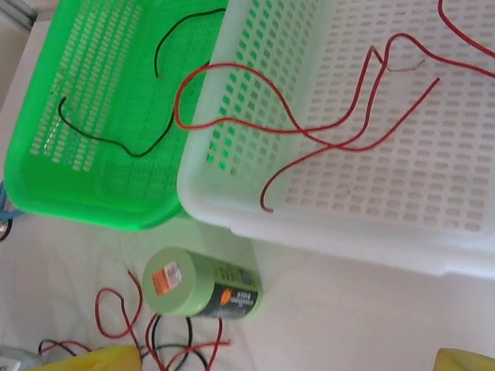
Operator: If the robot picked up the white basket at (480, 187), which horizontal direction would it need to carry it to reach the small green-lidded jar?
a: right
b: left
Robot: b
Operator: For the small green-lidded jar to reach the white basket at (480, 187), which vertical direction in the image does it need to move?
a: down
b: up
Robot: b
